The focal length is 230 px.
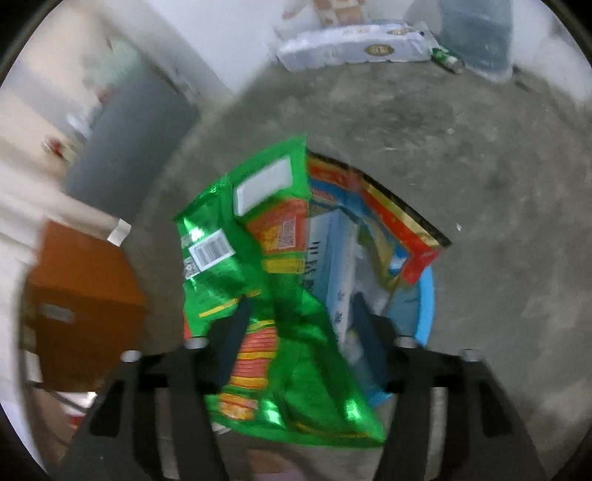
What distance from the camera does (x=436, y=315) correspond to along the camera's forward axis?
0.287 meters

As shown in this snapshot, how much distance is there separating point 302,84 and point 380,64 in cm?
23.9

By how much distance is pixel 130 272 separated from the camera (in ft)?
2.072

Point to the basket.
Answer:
(426,296)

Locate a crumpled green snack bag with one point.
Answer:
[259, 259]

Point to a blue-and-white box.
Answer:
[333, 259]

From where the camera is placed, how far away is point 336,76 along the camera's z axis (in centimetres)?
51.1

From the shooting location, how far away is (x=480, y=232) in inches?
11.32

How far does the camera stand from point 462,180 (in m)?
0.319

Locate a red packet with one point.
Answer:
(403,222)

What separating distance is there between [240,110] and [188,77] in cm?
22.6

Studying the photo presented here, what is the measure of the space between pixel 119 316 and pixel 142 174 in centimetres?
50.0

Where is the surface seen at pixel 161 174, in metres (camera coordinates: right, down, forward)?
(-0.525, -0.261, 0.709)

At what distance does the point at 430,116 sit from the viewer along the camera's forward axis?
1.224 ft

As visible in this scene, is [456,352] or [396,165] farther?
[396,165]

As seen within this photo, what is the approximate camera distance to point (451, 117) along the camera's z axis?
353 millimetres

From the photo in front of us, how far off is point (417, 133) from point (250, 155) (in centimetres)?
39.0

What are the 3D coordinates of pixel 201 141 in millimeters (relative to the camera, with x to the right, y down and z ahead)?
(-337, -346, 656)

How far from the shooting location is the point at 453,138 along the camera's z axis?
34.4cm

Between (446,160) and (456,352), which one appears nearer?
(456,352)

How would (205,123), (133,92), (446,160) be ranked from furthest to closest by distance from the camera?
1. (205,123)
2. (133,92)
3. (446,160)
